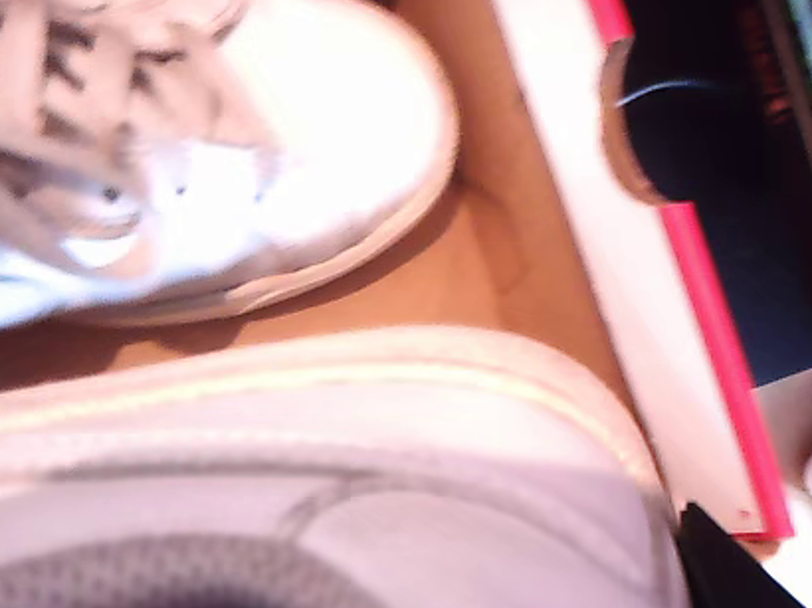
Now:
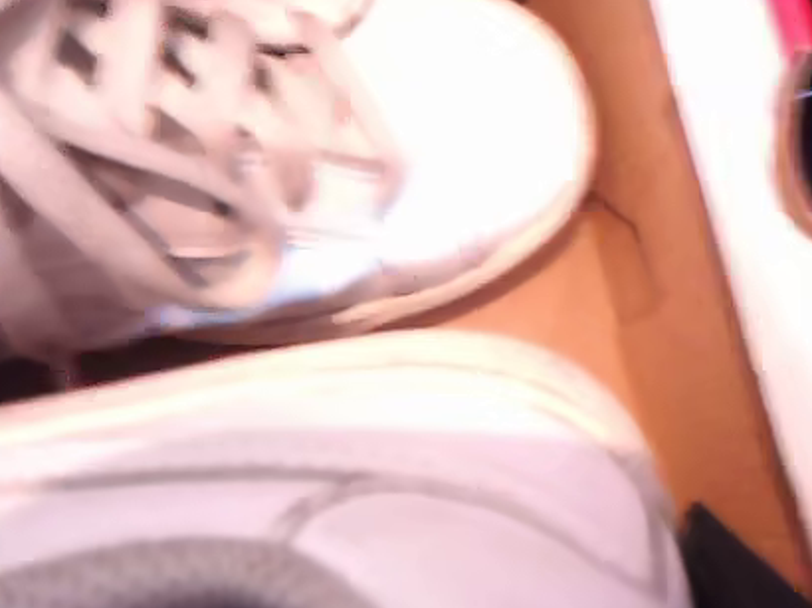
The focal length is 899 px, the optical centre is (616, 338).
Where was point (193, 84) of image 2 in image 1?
[78, 87]
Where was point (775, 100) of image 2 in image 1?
[598, 85]
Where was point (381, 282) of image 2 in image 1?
[267, 259]
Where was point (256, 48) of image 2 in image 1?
[136, 55]
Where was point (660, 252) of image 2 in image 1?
[523, 229]
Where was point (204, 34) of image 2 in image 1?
[89, 45]
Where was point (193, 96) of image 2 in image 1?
[79, 97]
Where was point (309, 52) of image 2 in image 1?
[186, 57]
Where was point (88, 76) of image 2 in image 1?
out of view
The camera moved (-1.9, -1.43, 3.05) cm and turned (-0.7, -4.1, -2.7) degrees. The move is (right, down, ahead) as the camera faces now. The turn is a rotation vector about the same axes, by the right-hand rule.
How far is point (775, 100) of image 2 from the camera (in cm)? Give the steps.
Match in image 1: (598, 85)
Lens distortion: small
Corrected for the turn = (598, 85) rotated by (0.7, 4.1, 2.7) degrees = (675, 74)
Disparity in x = 675 - 775 = -100 px
Pixels from centre = 675 - 616 = 59 px
Depth = (focal length * move right - pixels from centre * move ahead) / disparity = (899 * (-1.9) - 59 * 3.05) / (-100) = (-1708.1 - 179.95) / (-100) = -1888.05 / (-100) = 18.9 cm
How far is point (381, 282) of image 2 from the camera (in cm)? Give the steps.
Match in image 1: (267, 259)
Lens distortion: small
Corrected for the turn = (267, 259) rotated by (0.7, 4.1, 2.7) degrees = (343, 235)
Disparity in y = 235 - 282 = -47 px
Pixels from centre = 235 - 338 = -103 px
Depth = (focal length * move down - pixels from centre * move ahead) / disparity = (899 * (-1.43) - (-103) * 3.05) / (-47) = (-1285.57 - (-314.15)) / (-47) = -971.42 / (-47) = 20.7 cm
